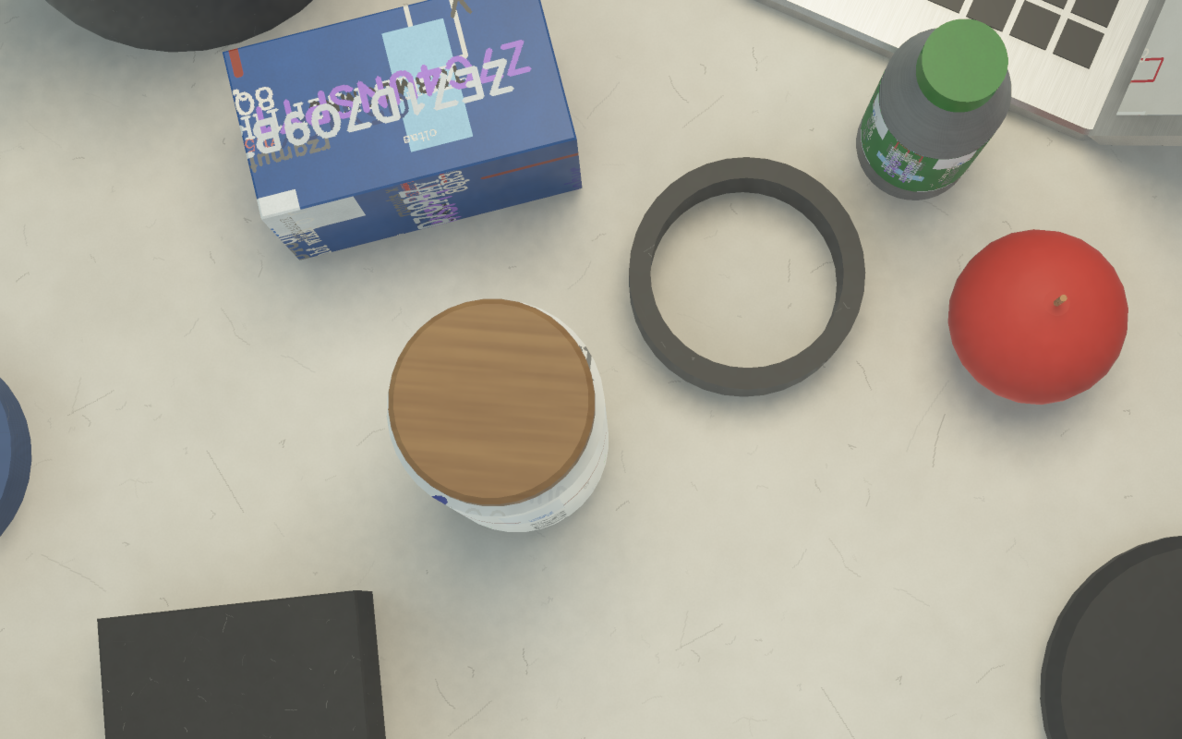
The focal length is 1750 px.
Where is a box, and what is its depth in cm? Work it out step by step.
Pixel: (403, 121)
Edges: (248, 159), (560, 80)
Size in the image = sqrt((560 - 248)**2 + (159 - 80)**2) = 322 px
Real size ~ 11.9 cm
Distance = focal length * real size / size in the image = 1750 * 11.9 / 322 = 64.7 cm
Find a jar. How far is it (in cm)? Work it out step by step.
Pixel: (500, 415)
Edges: (387, 415), (606, 415)
Size in the image = 606 - 387 = 219 px
Real size ~ 7.3 cm
Distance = focal length * real size / size in the image = 1750 * 7.3 / 219 = 58.3 cm
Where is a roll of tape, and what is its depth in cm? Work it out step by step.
Pixel: (787, 191)
Edges: (747, 157), (747, 395)
Size in the image = 395 - 157 = 238 px
Real size ~ 9.5 cm
Distance = focal length * real size / size in the image = 1750 * 9.5 / 238 = 69.9 cm
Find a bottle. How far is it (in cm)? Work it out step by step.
Pixel: (934, 109)
Edges: (883, 73), (987, 143)
Size in the image = sqrt((987 - 883)**2 + (143 - 73)**2) = 125 px
Real size ~ 4.6 cm
Distance = focal length * real size / size in the image = 1750 * 4.6 / 125 = 64.4 cm
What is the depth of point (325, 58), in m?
0.650
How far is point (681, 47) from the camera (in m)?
0.728
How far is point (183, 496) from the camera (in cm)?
70.6
